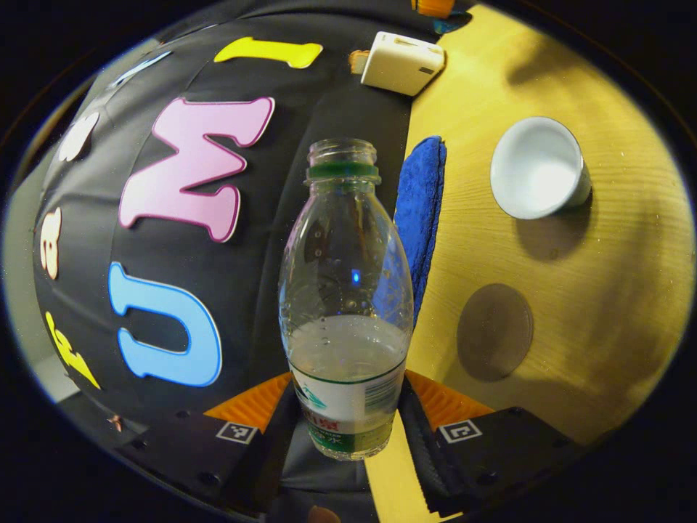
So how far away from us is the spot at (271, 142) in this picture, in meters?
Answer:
about 0.381 meters
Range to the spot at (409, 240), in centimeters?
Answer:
about 32.4 centimeters
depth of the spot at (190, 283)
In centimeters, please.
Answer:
about 37.1 centimeters
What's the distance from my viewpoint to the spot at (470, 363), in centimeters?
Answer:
about 17.1 centimeters
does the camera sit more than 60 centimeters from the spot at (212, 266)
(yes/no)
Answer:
no
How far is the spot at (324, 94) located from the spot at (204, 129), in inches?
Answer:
about 10.7 inches
